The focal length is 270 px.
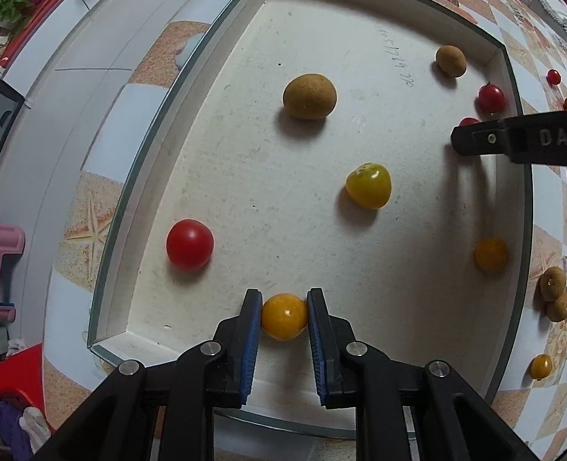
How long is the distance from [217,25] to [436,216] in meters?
0.17

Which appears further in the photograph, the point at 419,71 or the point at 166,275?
the point at 419,71

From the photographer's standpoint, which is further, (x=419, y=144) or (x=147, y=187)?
(x=419, y=144)

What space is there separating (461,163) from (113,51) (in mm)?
1262

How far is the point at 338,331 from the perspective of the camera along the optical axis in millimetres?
85

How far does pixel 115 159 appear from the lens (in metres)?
0.14

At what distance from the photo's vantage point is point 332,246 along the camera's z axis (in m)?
0.13

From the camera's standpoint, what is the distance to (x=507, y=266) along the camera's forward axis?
0.12 metres

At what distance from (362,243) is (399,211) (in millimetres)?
28

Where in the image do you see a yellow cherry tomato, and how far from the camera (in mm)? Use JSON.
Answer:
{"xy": [284, 316], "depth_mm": 106}

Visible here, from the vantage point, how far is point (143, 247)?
0.418 ft

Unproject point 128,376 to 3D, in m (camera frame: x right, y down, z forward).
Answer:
(-0.042, 0.039, 0.057)

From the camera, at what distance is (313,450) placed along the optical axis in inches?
4.67

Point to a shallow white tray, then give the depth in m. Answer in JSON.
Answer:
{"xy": [213, 33], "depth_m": 0.117}

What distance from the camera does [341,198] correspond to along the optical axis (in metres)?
0.14

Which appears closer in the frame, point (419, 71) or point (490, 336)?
point (490, 336)

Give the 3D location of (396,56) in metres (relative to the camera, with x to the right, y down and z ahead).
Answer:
(0.081, -0.125, 0.152)

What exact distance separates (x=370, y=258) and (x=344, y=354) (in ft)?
0.23

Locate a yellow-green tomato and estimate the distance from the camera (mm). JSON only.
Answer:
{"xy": [369, 185], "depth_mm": 119}

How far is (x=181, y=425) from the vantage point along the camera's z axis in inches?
1.73
